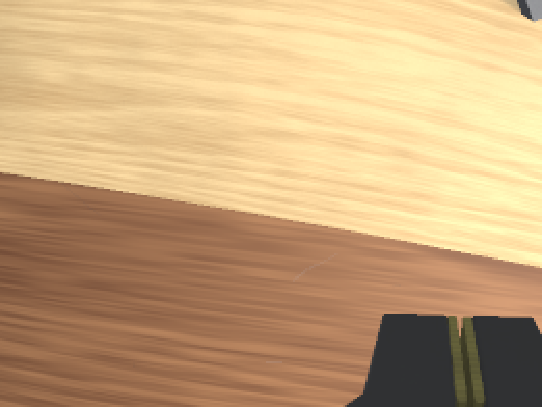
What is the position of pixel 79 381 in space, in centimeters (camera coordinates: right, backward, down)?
(-12.9, -37.5, 11.1)

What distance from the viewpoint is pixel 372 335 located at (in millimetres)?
326

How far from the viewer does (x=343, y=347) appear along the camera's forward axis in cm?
33.2

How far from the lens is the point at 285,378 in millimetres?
349

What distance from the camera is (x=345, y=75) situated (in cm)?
26.5

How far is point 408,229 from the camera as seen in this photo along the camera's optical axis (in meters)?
0.29

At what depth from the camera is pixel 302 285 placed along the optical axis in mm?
317

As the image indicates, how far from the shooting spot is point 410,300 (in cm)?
31.2

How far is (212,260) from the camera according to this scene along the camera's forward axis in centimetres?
31.8

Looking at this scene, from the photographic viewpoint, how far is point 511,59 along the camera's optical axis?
0.25 metres
